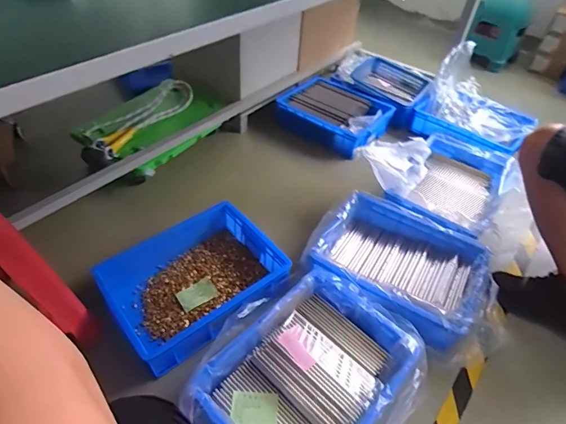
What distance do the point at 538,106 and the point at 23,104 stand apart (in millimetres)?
1998

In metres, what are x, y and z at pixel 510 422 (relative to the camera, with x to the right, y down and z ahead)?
(0.564, 0.523, 0.943)

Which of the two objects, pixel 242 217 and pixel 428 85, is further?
pixel 428 85

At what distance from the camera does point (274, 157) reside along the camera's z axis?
139.2 cm

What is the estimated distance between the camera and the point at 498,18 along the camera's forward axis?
5.797 feet

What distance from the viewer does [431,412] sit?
803 mm

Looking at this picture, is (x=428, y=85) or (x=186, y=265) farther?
(x=428, y=85)

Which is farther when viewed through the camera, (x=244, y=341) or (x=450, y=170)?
(x=450, y=170)

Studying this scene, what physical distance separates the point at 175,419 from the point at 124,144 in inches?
34.00

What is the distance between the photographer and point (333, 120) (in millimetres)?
1426

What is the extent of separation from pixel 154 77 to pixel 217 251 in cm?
74.5

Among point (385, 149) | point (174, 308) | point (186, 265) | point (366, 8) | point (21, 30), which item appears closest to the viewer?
point (21, 30)

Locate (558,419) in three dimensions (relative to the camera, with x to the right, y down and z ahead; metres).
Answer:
(0.656, 0.494, 0.903)

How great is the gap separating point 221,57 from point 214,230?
0.590m

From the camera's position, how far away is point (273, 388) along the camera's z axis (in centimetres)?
78.2

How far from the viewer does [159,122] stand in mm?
1245

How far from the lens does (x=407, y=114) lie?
1479 mm

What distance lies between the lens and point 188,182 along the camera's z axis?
1321 mm

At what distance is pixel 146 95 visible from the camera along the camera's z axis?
1337 mm

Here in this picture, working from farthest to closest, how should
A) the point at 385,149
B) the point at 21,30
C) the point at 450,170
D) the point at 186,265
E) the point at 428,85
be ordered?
the point at 428,85, the point at 450,170, the point at 385,149, the point at 186,265, the point at 21,30

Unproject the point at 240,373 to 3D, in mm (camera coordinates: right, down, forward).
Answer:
(-89, 340, 799)

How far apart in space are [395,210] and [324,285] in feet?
1.147

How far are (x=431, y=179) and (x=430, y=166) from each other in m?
0.087
